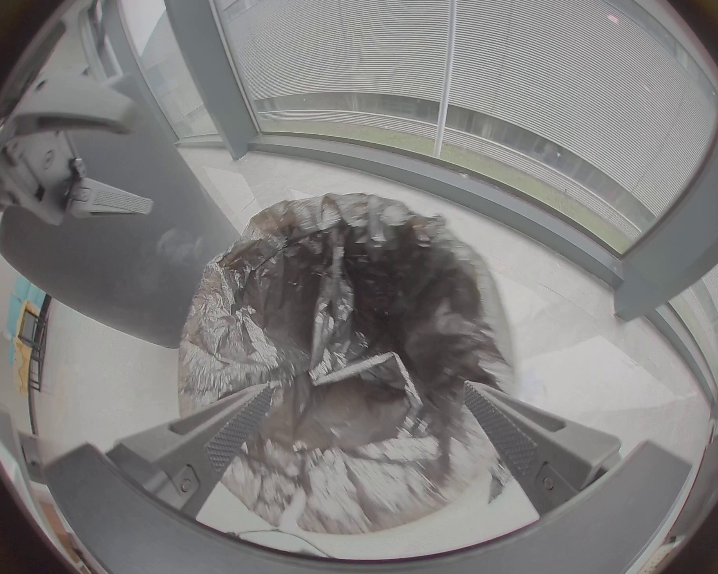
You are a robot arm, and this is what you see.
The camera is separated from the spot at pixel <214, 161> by 74.7 cm.
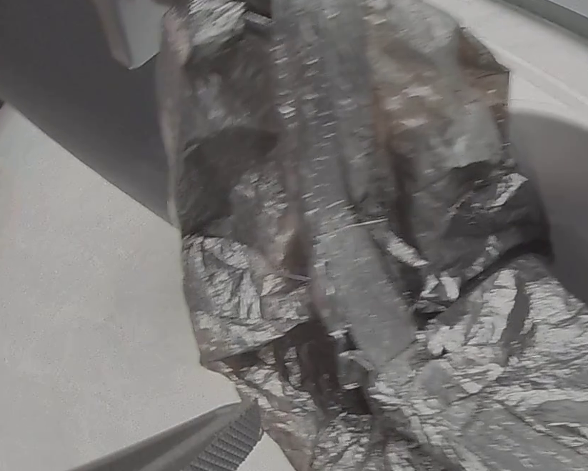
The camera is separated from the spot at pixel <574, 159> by 16.7 cm.
